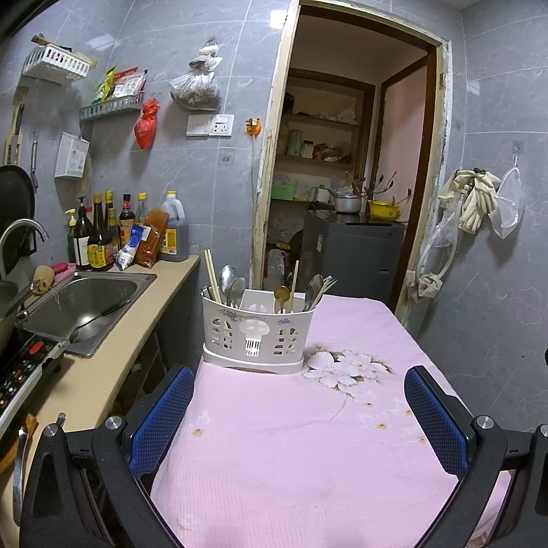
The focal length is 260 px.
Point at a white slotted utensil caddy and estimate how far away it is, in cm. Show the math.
Pixel: (245, 339)
Opposite edges: (204, 325), (307, 335)
Span in pixels = sqrt((307 - 204)^2 + (335 - 325)^2) = 103 px
Real span ≈ 17.7 cm
Depth = focal length * real span / span in pixels = 260 * 17.7 / 103 = 44.7 cm
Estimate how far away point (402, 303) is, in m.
1.216
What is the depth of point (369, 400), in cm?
40.7
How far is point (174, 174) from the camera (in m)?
0.815
